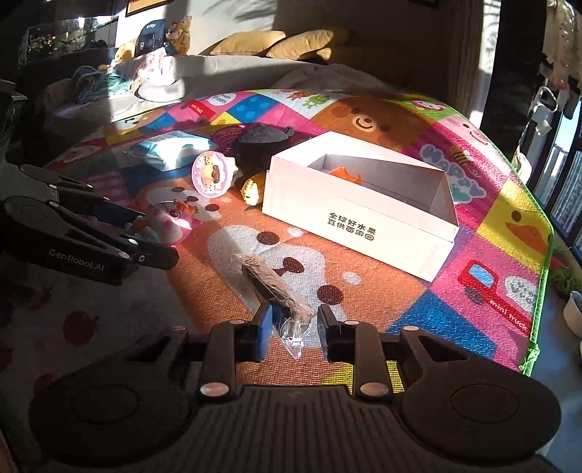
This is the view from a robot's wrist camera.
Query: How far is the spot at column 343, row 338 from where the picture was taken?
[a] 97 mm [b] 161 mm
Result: a
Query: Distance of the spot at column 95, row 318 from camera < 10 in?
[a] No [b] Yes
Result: b
